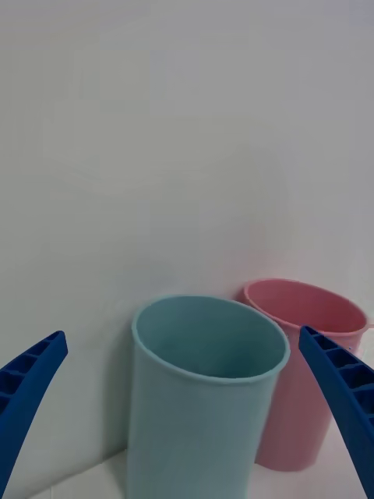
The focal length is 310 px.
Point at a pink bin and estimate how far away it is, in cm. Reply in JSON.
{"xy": [312, 312], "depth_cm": 49.5}
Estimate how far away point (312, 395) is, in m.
0.380
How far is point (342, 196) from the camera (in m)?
0.562
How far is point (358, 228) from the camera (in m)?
0.632
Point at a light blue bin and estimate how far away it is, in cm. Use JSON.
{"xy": [203, 414], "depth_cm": 26.5}
